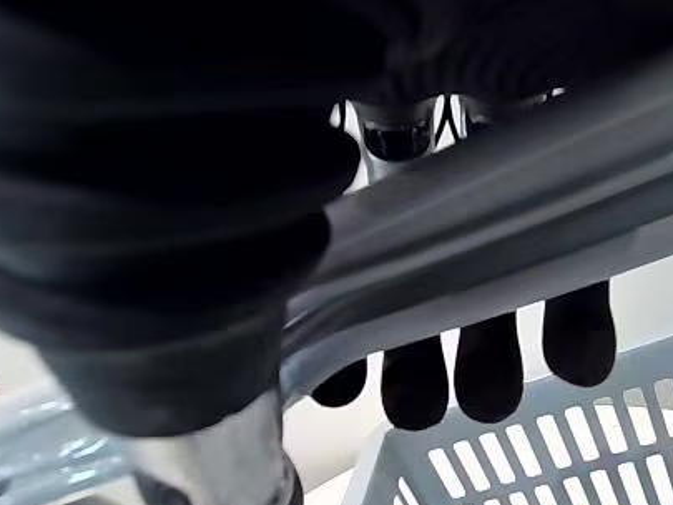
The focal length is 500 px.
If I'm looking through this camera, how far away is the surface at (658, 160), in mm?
72 millimeters

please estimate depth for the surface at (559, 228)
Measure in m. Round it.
0.08 meters

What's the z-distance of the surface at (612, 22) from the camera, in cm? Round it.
7 centimeters

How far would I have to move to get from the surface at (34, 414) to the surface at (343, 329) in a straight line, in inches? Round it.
2 inches

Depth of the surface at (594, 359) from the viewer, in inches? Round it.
4 inches

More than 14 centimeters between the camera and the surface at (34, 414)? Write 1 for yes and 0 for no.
0

